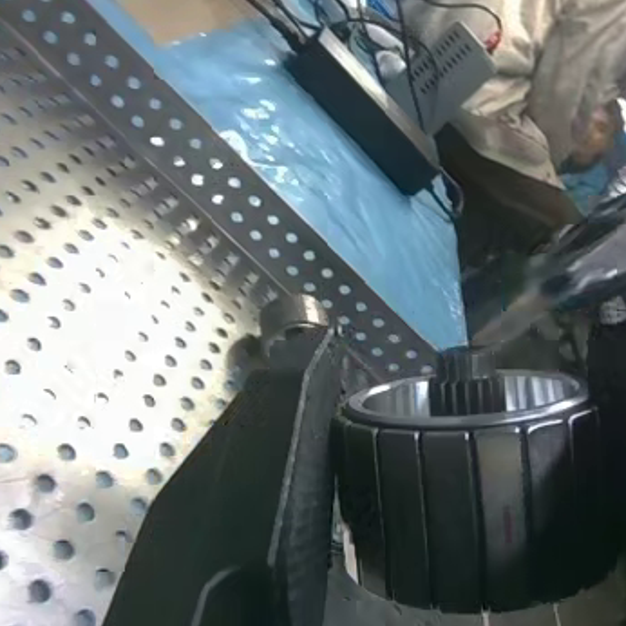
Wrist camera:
Suppose the robot spins its wrist half a turn around the camera's viewing axis. Would the person located at (567, 13) then appear right or left of the ribbed metal roller located at (465, 482)?
left
If you cut the picture in two and binned the half with the ribbed metal roller located at (465, 482), which half, right or left, did you bin?
right
Does reaching the person located at (567, 13) with the camera take a longer move than reaching the ribbed metal roller located at (465, 482)?
yes
